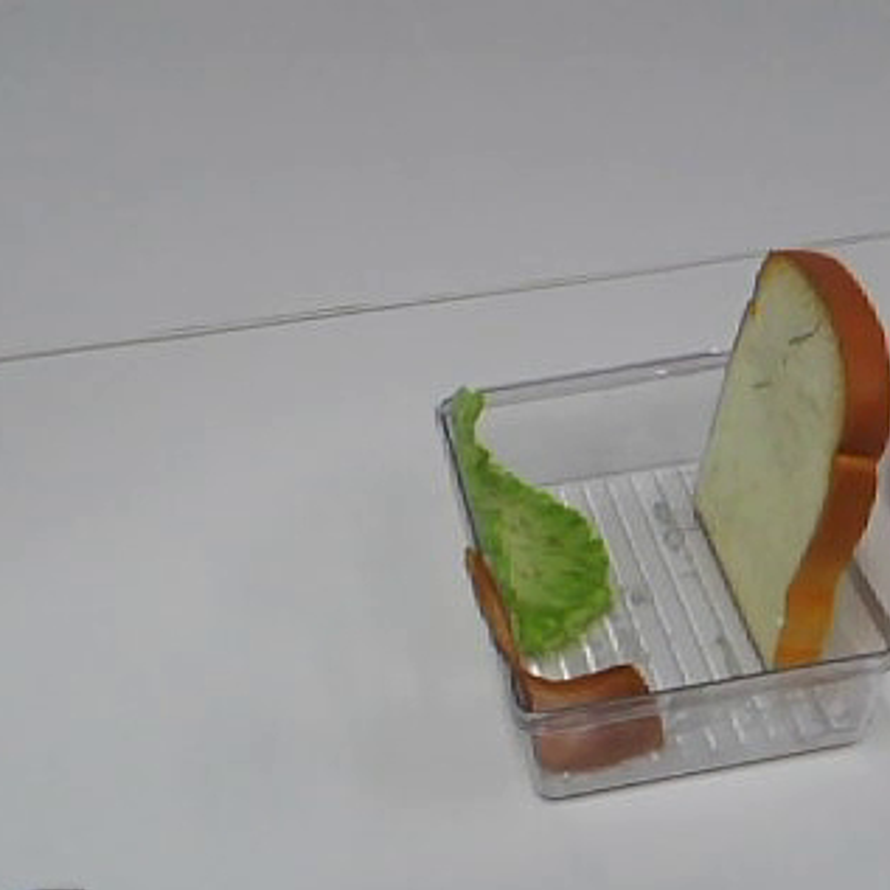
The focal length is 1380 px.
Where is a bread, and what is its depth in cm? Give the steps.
Pixel: (784, 492)
Opposite edges: (747, 628), (844, 270)
Apparent size = √((844 − 747)² + (628 − 270)²) = 371 px
Physical size ≈ 13.8 cm
Distance from the camera = focal length × physical size / apparent size = 1380 × 13.8 / 371 = 51.3 cm
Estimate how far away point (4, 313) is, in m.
0.739
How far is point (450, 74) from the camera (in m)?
0.936
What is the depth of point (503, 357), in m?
0.688
